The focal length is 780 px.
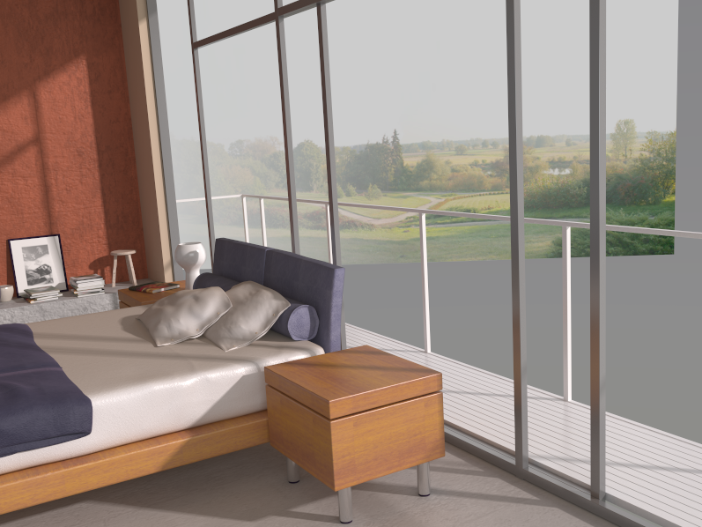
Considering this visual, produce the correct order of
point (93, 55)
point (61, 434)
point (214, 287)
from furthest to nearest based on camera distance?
1. point (93, 55)
2. point (214, 287)
3. point (61, 434)

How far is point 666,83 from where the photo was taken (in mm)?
22362

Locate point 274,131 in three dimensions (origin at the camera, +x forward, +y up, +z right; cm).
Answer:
(2442, 408, -237)

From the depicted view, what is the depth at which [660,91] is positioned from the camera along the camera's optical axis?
22422mm

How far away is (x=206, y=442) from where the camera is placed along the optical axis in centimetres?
356

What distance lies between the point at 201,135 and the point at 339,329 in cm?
322

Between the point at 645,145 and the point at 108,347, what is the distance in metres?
21.4

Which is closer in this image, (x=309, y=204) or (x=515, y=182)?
(x=515, y=182)

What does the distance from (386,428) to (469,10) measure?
21526 millimetres

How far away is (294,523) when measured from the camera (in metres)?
3.29

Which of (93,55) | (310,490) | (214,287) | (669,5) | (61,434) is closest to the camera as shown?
(61,434)

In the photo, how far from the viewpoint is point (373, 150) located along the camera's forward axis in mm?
24023

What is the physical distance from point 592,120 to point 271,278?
223cm

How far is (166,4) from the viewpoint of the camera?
2432 centimetres

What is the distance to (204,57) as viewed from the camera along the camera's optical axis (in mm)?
24390

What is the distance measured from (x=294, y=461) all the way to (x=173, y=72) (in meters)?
22.8

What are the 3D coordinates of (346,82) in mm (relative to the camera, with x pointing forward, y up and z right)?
(23816, 5479, -126)

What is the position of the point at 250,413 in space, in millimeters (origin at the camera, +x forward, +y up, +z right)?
(3753, -721, -481)

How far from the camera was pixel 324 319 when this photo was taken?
13.3ft

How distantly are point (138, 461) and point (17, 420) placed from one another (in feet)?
1.74

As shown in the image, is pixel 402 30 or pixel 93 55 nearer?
pixel 93 55

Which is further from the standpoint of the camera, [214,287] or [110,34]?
[110,34]

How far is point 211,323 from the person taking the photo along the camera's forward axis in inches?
166
